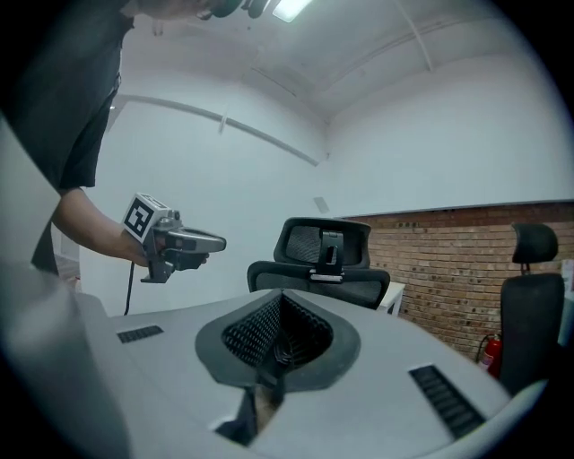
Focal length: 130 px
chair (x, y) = (324, 259)
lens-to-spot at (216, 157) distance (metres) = 1.10
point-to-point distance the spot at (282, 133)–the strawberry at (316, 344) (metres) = No strawberry visible
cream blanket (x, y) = Not in frame
